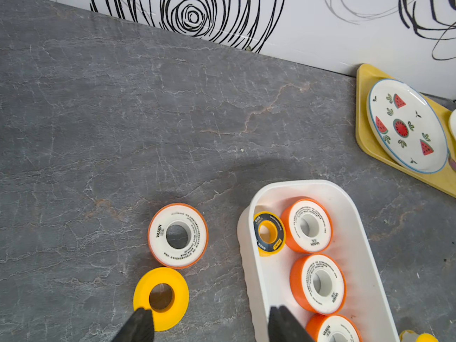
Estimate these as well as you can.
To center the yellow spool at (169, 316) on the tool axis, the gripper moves 4 cm to the left and 14 cm down.
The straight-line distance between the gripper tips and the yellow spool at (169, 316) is 18 cm.
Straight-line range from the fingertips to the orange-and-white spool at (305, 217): 29 cm.
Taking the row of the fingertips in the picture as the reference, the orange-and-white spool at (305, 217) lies above it.
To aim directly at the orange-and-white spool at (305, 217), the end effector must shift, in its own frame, down.
